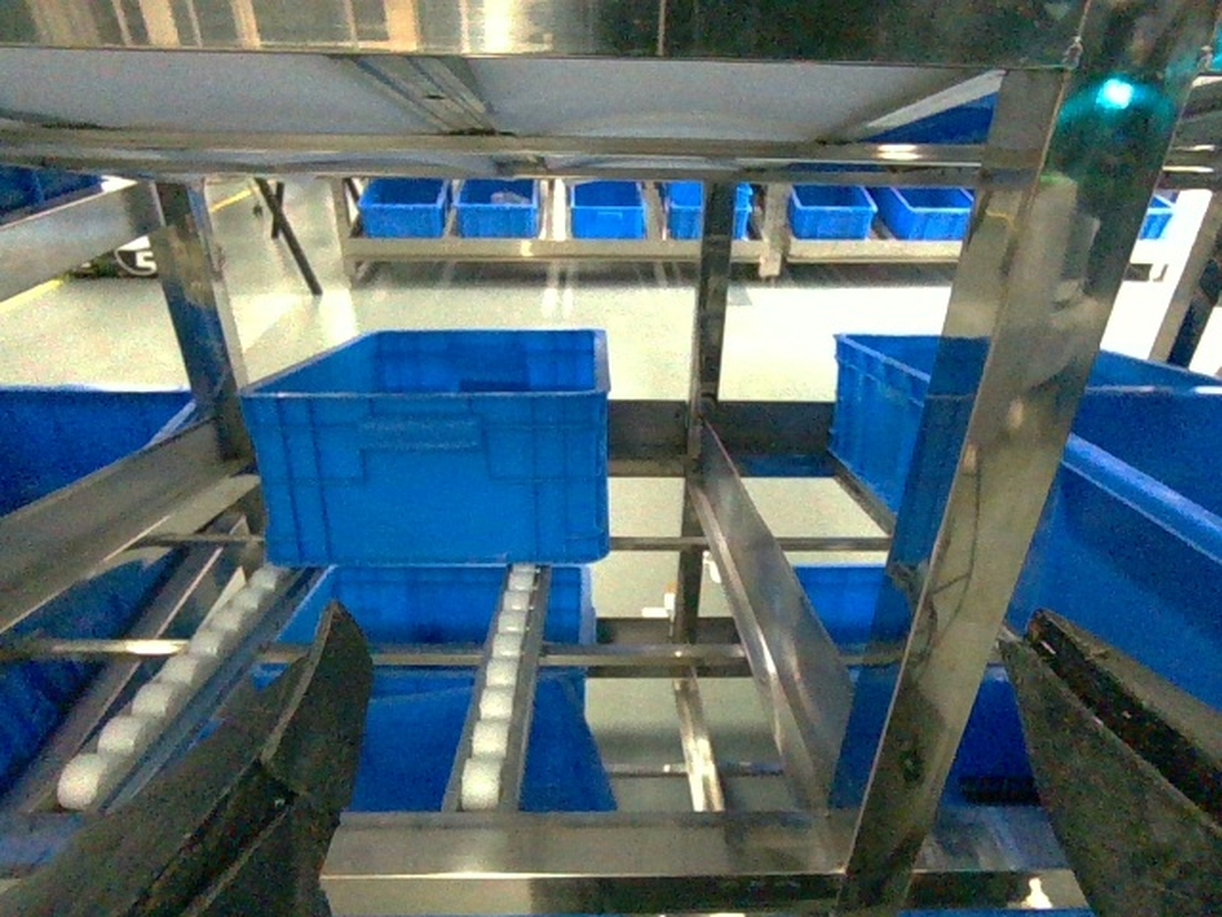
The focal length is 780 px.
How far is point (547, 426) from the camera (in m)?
0.666
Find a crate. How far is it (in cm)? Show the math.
Location: (413, 447)
Edges: (254, 447), (606, 447)
Apparent span = 606 − 254 = 352 px
Real span ≈ 30.2 cm
Depth = focal length × real span ÷ apparent span = 780 × 30.2 ÷ 352 = 66.9 cm
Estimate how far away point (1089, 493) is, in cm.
49.7
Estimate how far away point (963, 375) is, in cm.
27.5
